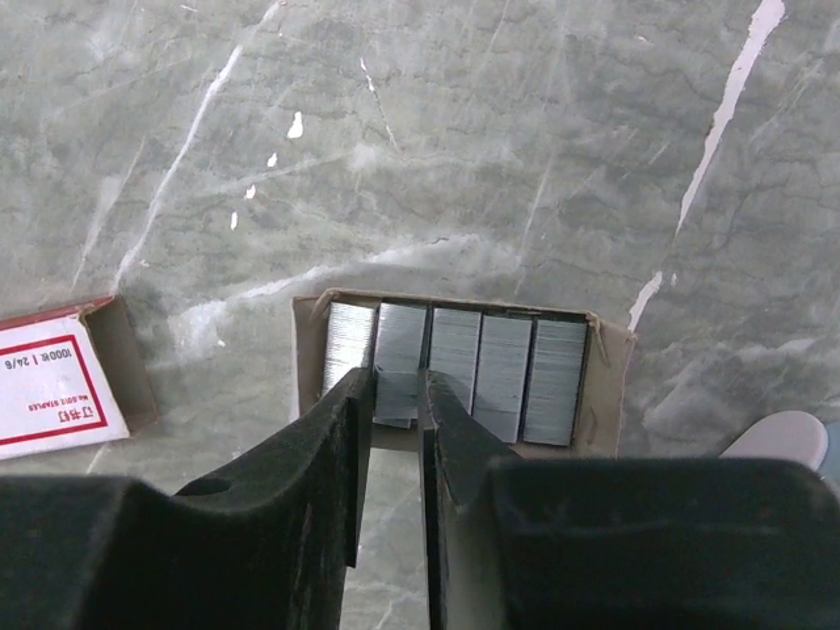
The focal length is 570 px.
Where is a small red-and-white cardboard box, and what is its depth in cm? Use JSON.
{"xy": [21, 386], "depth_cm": 15.5}
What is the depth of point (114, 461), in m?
0.176
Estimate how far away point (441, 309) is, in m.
0.151
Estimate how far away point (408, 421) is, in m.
0.158
